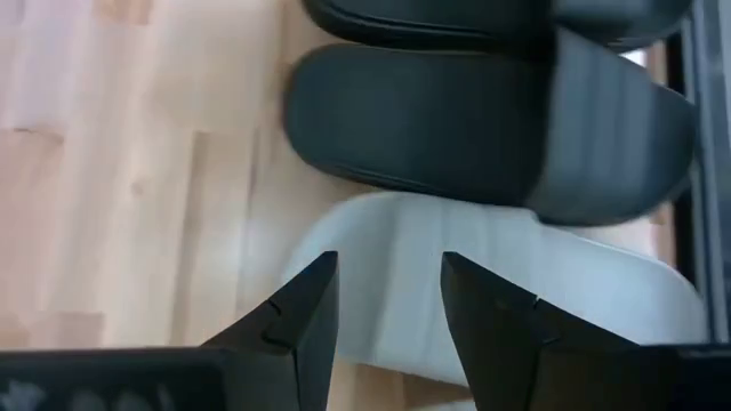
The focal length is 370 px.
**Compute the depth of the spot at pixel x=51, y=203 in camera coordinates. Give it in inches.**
10.2 inches

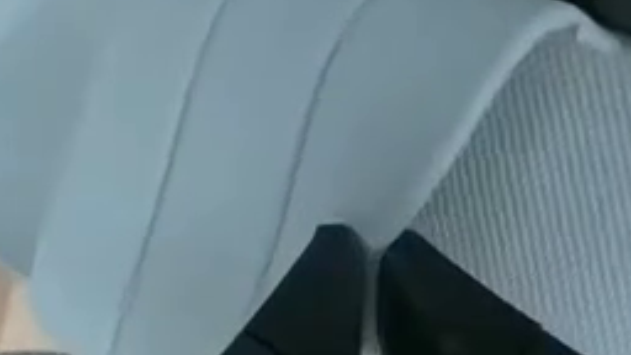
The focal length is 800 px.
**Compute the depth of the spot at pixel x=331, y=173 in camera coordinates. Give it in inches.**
4.7 inches

